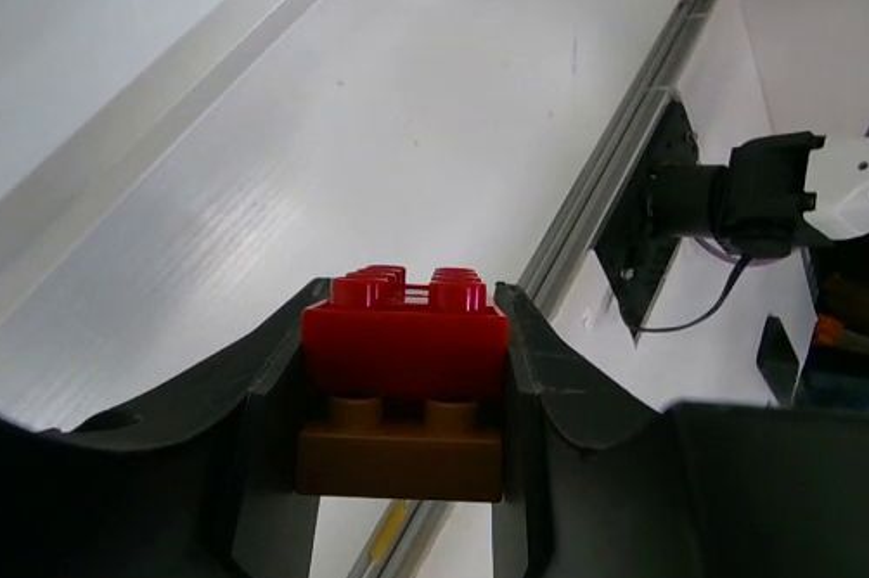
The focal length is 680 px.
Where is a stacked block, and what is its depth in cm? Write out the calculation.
Location: (405, 343)
Edges: (303, 328), (507, 338)
Size in the image = √((507 − 303)² + (338 − 328)²) = 204 px
True size ≈ 3.3 cm
Distance = focal length × true size / size in the image = 680 × 3.3 / 204 = 11.0 cm
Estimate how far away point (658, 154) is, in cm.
60.0
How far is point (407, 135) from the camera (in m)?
0.387
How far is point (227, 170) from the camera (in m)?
0.304
